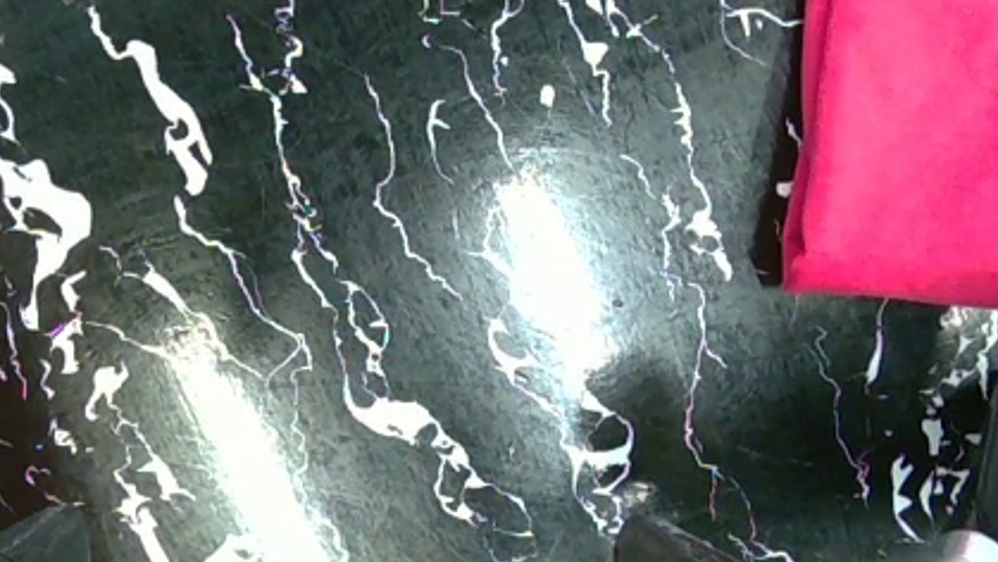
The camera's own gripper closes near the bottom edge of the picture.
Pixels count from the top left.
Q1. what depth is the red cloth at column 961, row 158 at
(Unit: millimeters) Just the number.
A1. 300

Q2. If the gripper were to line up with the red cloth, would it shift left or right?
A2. right

